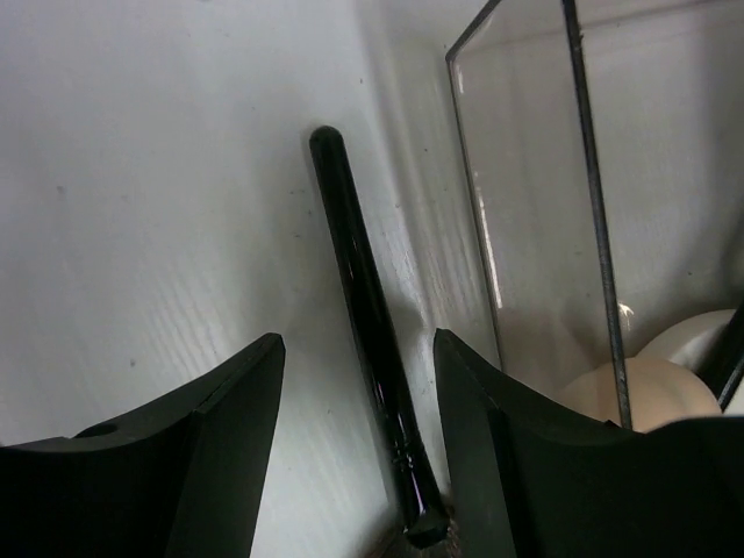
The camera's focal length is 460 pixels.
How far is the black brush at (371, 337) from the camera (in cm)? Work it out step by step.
Real size ≈ 1.3 cm
Opposite edges: (355, 342), (393, 332)
Size in pixels = √((393 − 355)² + (342 − 332)²) = 39 px
Depth = focal length × real size ÷ size in pixels = 460 × 1.3 ÷ 39 = 15.3 cm
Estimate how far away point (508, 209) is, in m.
0.158
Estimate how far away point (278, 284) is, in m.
0.153
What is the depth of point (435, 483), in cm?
16.2
